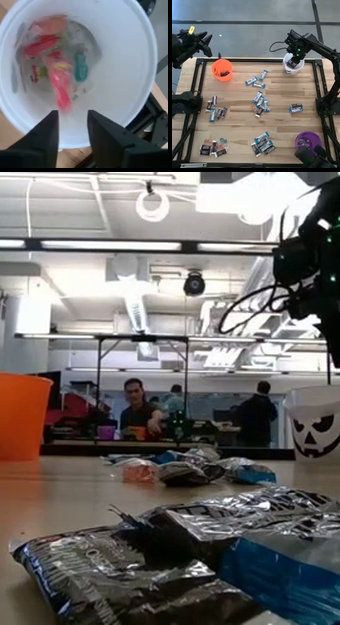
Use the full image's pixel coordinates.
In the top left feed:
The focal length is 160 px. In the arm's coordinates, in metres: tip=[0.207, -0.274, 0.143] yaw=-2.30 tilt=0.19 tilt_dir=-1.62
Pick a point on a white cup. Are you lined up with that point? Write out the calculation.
White cup: at (131, 74)
Where the gripper would land: (58, 85)
Error right in the image ≈ 0.068 m
Error up in the image ≈ 0.020 m
Image right, in the arm's axes = (cos(yaw), sin(yaw)) = (cos(-2.30), sin(-2.30)) = (-0.666, -0.746)
Image up, in the arm's axes = (-sin(yaw), cos(yaw)) = (0.746, -0.666)
Move = error right · image right + error up · image up = 0.068 · (-0.666, -0.746) + 0.020 · (0.746, -0.666) = (-0.030, -0.064) m
Target = tip + move = (0.207, -0.274) + (-0.030, -0.064) = (0.177, -0.338) m
Distance to move = √((-0.030)² + (-0.064)²) = 0.071 m
Lined up (within 0.02 m)? 0.071 ≥ 0.02, so no
